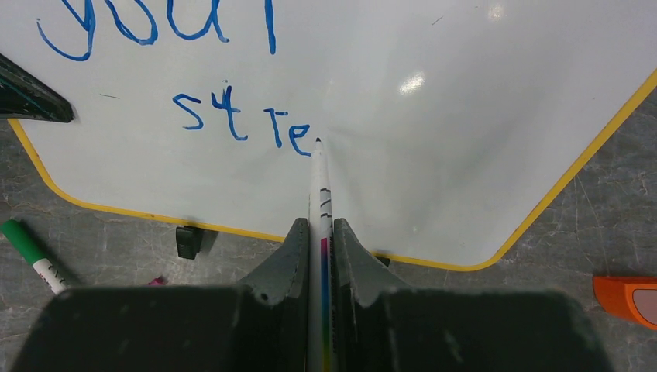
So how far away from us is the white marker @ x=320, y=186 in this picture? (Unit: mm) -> 150 mm
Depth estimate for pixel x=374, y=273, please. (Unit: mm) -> 86 mm
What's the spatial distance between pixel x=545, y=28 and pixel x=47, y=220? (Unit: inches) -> 14.4 in
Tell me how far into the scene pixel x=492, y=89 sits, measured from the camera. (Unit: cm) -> 16.8 cm
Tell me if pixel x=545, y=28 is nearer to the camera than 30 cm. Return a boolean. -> true
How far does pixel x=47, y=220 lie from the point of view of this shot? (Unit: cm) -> 27.4 cm
